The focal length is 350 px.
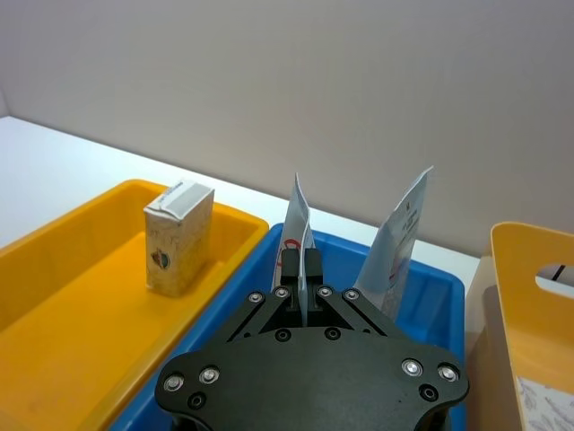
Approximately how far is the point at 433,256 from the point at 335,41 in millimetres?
282

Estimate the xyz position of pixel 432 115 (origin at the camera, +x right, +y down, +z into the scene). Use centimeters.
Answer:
(16.4, -11.3, 40.0)

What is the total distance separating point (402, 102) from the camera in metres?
0.406

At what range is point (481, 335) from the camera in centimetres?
24.8

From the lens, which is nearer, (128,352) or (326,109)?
(128,352)

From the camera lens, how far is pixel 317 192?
50.6cm

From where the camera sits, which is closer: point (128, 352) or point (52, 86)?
point (128, 352)

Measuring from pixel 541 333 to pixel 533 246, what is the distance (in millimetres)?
94

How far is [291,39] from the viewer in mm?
417

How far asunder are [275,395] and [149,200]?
1.096 feet

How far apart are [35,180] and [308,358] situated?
537mm

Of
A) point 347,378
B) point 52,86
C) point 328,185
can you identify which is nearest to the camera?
point 347,378

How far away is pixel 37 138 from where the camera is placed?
60.1 centimetres

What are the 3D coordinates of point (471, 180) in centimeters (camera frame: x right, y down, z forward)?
(21.8, -4.1, 41.8)

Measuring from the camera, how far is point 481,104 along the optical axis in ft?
1.236

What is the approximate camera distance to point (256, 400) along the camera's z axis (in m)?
0.098

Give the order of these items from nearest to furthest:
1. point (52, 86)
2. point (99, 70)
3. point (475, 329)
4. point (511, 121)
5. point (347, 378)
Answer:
1. point (347, 378)
2. point (475, 329)
3. point (511, 121)
4. point (99, 70)
5. point (52, 86)

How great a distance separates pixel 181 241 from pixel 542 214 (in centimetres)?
40.2

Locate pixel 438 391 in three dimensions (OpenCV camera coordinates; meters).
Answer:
(0.042, 0.050, 0.098)

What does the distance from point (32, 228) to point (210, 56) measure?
12.05 inches

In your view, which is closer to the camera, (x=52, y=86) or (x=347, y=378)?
(x=347, y=378)

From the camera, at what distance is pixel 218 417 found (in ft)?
0.307

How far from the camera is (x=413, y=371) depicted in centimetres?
10.5
